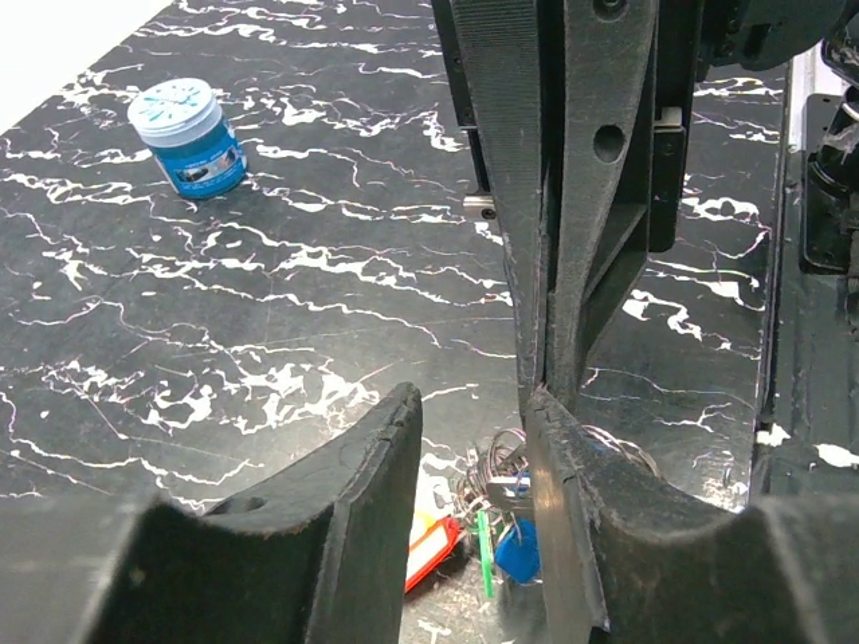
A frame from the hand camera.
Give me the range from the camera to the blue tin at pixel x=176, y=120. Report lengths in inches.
16.7 inches
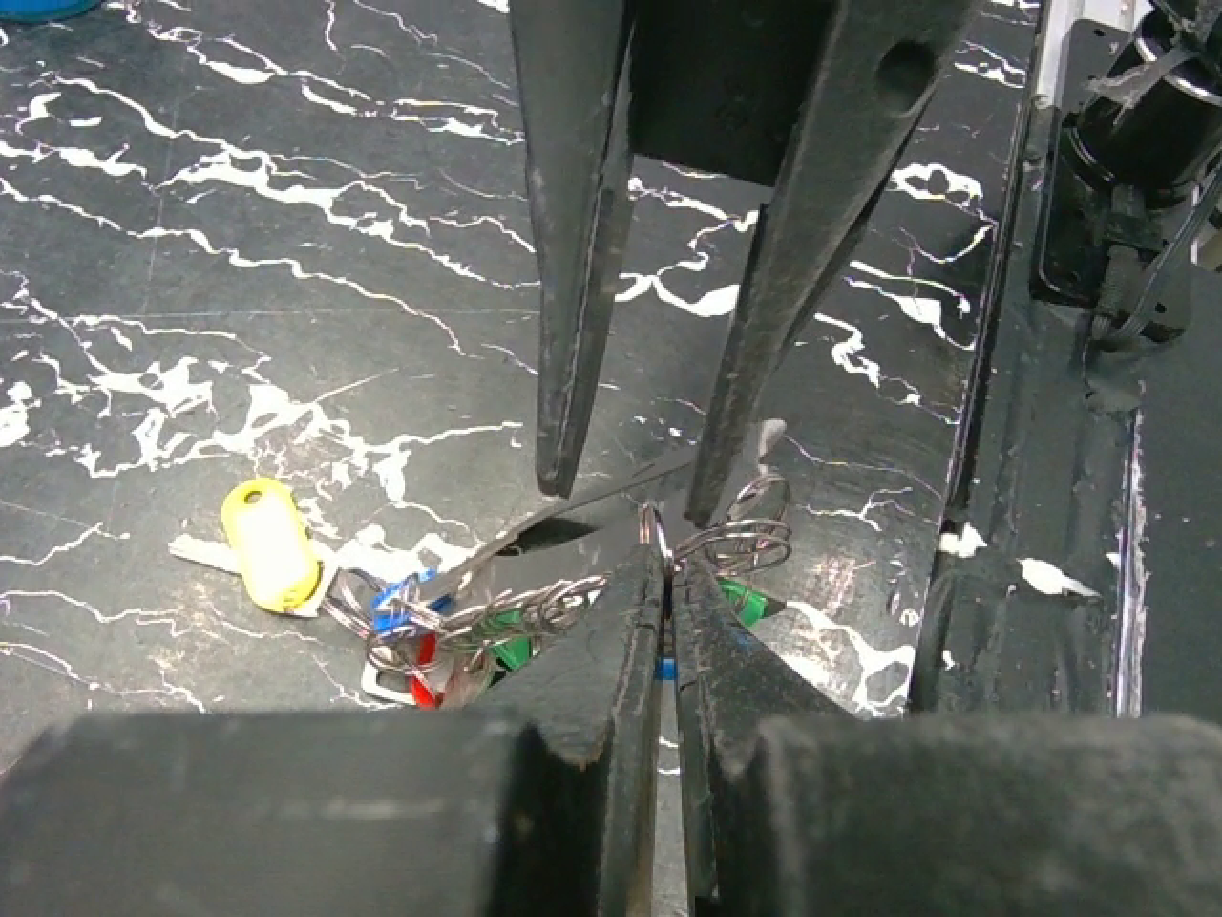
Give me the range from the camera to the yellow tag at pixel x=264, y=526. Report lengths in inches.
10.6 inches
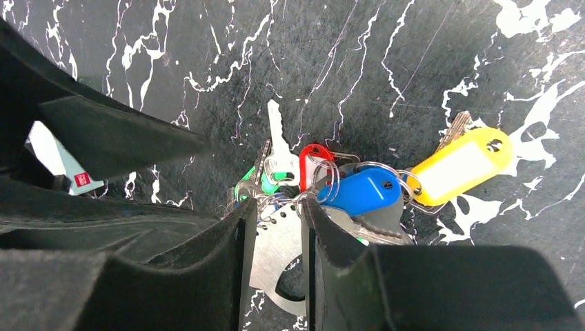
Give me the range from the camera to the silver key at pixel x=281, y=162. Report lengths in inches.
7.4 inches
